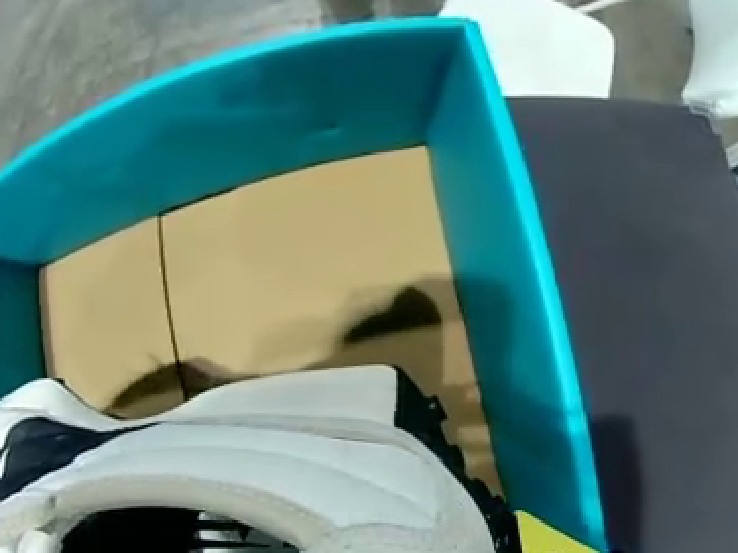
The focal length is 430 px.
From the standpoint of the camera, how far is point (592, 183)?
1.035 feet

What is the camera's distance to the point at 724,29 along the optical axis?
0.406 meters

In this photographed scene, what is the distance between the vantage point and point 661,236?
0.307m

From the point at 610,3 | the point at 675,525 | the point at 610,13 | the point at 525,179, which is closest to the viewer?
the point at 525,179

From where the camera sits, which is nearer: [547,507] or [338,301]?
[547,507]

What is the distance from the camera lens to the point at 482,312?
0.793 ft

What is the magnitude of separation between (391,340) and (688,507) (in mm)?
306

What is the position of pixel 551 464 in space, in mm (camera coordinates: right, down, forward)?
(83, 87, 171)

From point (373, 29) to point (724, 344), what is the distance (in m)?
0.381

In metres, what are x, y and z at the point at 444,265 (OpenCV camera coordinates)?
(0.052, -0.008, 0.297)

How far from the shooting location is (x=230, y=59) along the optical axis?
0.586ft

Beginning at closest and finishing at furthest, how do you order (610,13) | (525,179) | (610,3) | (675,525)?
(525,179) < (675,525) < (610,3) < (610,13)

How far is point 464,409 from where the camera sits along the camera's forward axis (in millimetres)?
279

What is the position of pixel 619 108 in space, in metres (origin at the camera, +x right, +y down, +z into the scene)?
(0.217, -0.169, 0.330)

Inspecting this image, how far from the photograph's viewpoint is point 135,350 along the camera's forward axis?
291 millimetres

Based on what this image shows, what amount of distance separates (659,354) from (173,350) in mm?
382

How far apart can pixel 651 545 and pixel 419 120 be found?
0.394 meters

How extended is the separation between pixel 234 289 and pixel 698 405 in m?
0.391

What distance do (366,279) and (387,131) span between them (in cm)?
10.3

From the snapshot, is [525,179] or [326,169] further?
[326,169]

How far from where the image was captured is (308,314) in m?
0.293

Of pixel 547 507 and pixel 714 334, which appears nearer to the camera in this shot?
pixel 547 507

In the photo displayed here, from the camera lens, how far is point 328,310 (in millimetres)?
293
